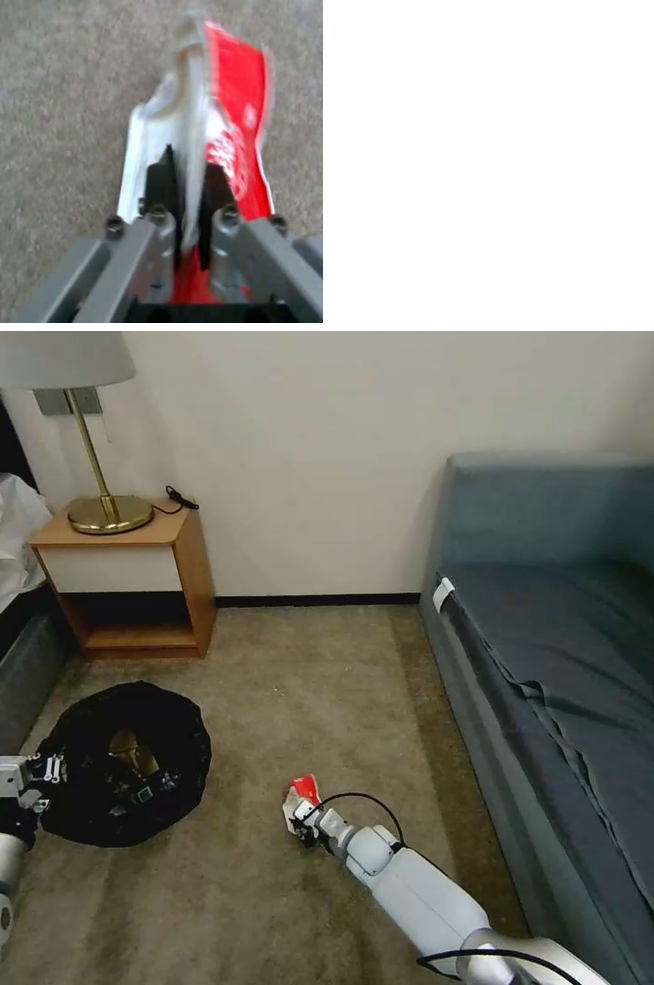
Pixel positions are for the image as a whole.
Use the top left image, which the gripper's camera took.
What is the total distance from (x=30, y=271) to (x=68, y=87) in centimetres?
9.0

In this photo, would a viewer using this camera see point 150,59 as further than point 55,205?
Yes

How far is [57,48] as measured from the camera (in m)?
0.160

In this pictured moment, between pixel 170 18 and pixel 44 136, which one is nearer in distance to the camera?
pixel 44 136

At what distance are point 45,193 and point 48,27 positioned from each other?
0.101 meters

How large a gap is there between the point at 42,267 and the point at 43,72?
0.319 ft

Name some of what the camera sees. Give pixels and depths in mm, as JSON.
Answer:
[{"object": "red-and-white packet", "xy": [233, 135], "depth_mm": 159}]

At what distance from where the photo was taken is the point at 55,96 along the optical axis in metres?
0.147

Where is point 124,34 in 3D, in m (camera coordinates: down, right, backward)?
(-0.078, -0.030, -0.179)

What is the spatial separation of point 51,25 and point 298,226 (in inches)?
8.35

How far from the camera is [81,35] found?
0.169m

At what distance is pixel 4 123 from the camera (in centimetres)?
13.3

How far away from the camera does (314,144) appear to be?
0.184 metres

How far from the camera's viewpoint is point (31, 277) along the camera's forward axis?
0.359 ft

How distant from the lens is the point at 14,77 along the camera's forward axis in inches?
5.70

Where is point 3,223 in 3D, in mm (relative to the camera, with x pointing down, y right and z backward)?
(24, -83, -115)

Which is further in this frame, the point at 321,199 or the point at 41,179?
the point at 321,199

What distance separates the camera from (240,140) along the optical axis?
0.162 meters
